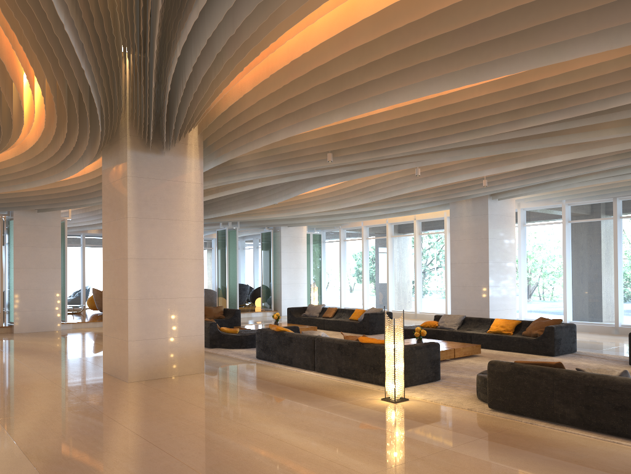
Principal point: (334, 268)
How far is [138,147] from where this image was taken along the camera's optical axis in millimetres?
8402

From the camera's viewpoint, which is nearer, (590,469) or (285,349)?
(590,469)

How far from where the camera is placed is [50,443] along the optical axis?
528 centimetres

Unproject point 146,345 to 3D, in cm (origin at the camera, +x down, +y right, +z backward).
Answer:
(119, -289, -844)

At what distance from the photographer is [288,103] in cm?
700

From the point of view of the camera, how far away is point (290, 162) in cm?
983

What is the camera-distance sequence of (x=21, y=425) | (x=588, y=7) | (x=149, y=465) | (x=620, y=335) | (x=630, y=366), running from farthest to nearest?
1. (x=620, y=335)
2. (x=630, y=366)
3. (x=21, y=425)
4. (x=149, y=465)
5. (x=588, y=7)

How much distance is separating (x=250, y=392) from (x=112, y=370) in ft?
9.09

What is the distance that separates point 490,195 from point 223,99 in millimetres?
8547

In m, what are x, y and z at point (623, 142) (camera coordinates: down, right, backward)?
(-1.94, 4.46, -8.43)

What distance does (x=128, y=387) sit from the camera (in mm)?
7880

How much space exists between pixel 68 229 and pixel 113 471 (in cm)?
2074

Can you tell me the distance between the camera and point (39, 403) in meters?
6.93

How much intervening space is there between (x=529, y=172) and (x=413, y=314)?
29.3 feet

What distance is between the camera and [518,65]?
5187 mm

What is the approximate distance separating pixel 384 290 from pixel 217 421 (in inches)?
599

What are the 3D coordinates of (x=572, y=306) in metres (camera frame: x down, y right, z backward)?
(1.05, 6.60, -15.14)

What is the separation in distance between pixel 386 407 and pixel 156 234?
4.51 metres

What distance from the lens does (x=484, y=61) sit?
5153 mm

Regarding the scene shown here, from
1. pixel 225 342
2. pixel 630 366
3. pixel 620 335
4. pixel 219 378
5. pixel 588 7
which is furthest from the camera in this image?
pixel 620 335

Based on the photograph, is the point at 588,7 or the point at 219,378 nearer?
the point at 588,7

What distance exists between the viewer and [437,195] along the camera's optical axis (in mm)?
14014

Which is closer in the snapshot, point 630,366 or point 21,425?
point 21,425
